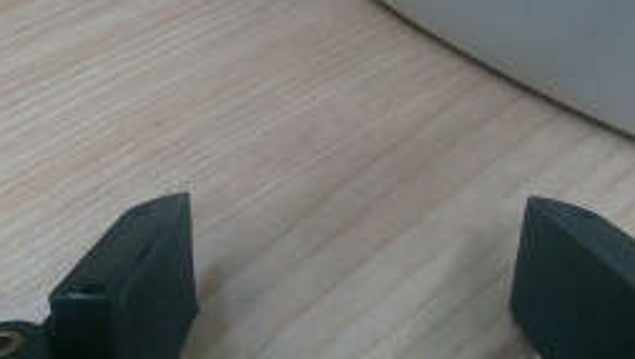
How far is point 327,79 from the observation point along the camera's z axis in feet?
0.60

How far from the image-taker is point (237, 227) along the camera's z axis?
15.0 centimetres

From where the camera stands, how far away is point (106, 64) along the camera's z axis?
0.595ft

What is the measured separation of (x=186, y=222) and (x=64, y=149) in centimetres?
7.9

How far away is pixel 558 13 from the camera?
0.17 metres

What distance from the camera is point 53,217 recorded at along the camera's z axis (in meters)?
0.15

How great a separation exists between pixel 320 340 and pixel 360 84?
8.7 centimetres

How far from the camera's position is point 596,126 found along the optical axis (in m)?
0.18

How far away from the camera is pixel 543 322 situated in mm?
99

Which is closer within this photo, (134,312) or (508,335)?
(134,312)

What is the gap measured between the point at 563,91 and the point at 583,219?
0.10 metres

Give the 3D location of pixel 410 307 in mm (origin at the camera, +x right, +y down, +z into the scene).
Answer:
(24, 33, 140)

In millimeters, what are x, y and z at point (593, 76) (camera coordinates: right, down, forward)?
(85, -31, 171)

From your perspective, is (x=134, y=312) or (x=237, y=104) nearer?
(x=134, y=312)

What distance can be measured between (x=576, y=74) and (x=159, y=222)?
0.462ft

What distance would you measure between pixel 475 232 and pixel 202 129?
0.09m

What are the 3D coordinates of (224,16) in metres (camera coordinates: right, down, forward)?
(-0.033, -0.058, 0.196)

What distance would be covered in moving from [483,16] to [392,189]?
0.07m

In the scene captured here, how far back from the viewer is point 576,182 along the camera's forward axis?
166mm

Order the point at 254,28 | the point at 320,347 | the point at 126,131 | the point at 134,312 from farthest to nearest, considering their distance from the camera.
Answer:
the point at 254,28
the point at 126,131
the point at 320,347
the point at 134,312

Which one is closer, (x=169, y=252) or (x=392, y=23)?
(x=169, y=252)

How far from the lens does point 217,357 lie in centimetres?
13.1

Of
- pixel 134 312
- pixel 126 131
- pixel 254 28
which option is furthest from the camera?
pixel 254 28
